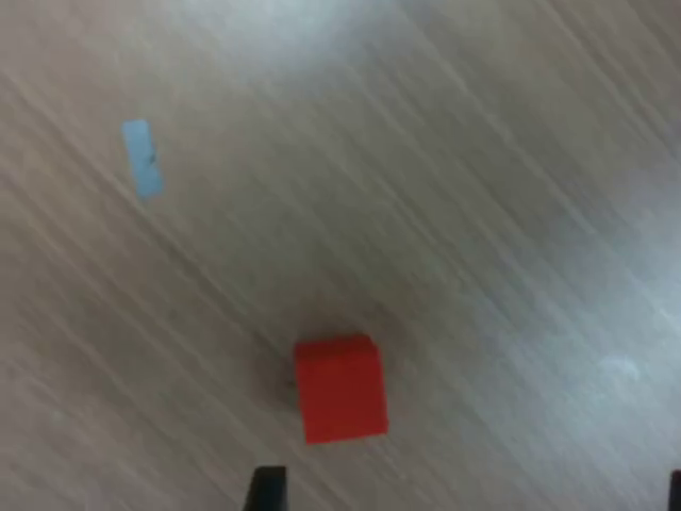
the depth at point x=56, y=160 (meters)? Format: JSON Answer: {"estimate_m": 0.201}
Quick one: depth of point x=450, y=334 (meters)? Format: JSON Answer: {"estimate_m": 0.218}
From the camera, how far is point x=360, y=263 (meters)? Format: JSON Answer: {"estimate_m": 0.213}
